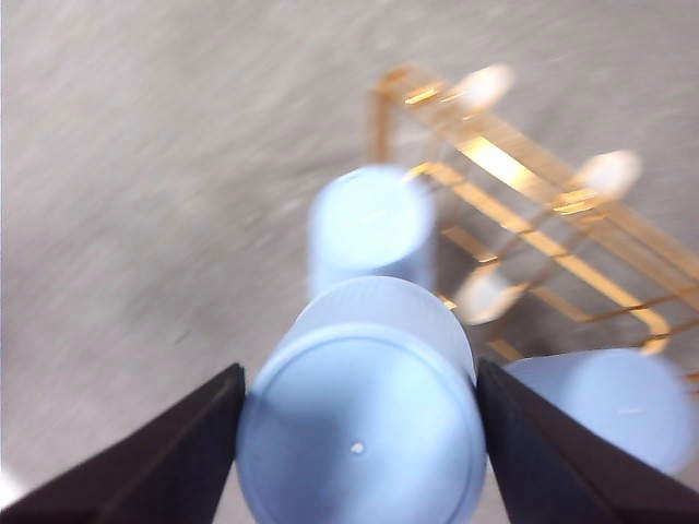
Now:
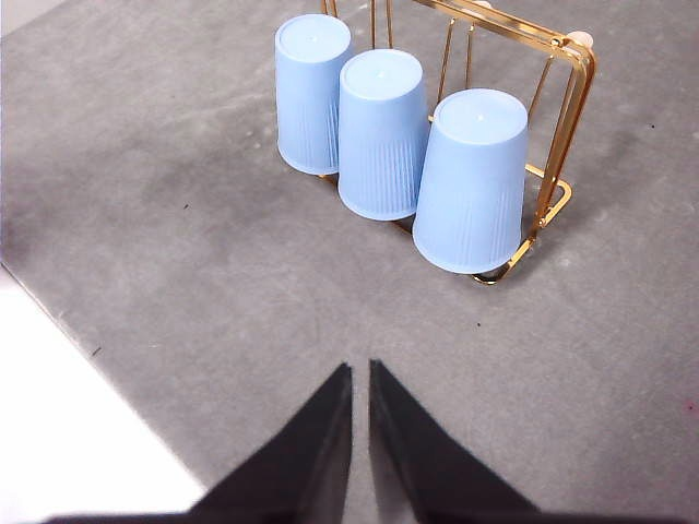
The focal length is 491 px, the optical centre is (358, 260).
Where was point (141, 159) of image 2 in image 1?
[110, 259]
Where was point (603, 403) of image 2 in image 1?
out of view
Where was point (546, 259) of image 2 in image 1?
hidden
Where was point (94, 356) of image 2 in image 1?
out of view
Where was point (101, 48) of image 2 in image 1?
[24, 58]
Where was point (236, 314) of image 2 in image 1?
hidden
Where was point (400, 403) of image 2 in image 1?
on the gripper
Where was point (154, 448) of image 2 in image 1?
out of view
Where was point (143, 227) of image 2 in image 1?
[130, 371]
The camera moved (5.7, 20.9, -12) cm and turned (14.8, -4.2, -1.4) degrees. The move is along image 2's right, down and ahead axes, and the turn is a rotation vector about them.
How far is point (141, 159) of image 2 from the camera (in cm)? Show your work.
Match in image 1: (110, 259)
Lens distortion: small
Corrected for the turn = (110, 259) rotated by (-14.8, 4.2, 1.4) degrees = (145, 381)
Disparity in y = 381 - 159 = 222 px
Pixels from centre = 381 - 260 = 121 px
Depth = (focal length * move down - pixels from centre * move ahead) / disparity = (491 * 20.9 - 121 * (-12)) / 222 = (10261.9 - (-1452)) / 222 = 11713.9 / 222 = 52.8 cm
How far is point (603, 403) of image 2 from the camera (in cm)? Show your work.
Match in image 1: out of view, so can't triangulate
Depth by eye ≈ 34.1 cm
